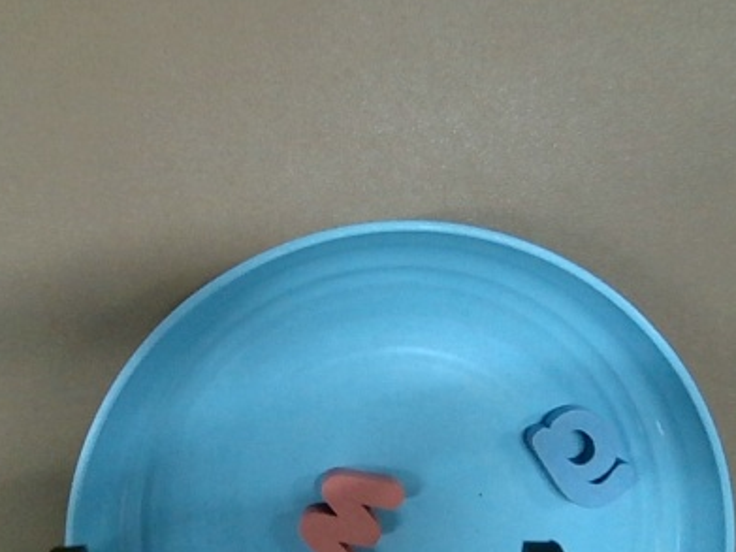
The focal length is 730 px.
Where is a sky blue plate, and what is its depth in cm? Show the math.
Location: (400, 349)
Edges: (76, 479), (727, 479)
Apparent size = 727 - 76 = 651 px
Physical size ~ 18.9 cm
Distance = focal length * physical size / apparent size = 730 * 18.9 / 651 = 21.2 cm
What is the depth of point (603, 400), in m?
0.23
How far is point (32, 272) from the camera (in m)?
0.23
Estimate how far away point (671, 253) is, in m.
0.23
